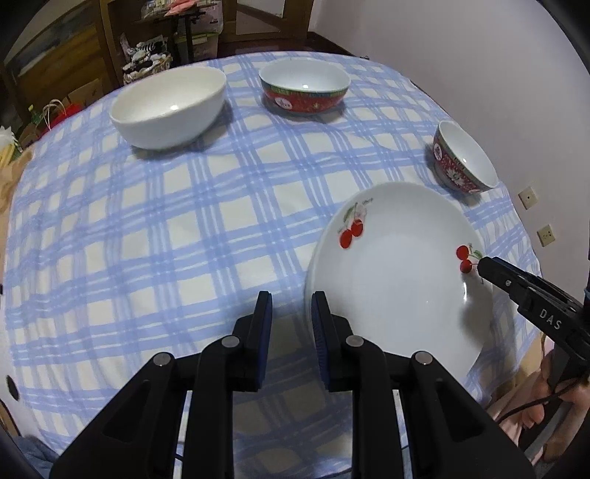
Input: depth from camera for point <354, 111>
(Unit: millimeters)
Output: About 269 mm
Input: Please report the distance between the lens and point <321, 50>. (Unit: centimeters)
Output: About 142.7 cm
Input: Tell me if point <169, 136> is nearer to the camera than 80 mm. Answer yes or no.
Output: No
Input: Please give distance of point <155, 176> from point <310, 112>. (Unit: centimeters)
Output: About 18.7 cm
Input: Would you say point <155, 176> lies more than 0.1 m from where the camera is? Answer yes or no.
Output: Yes
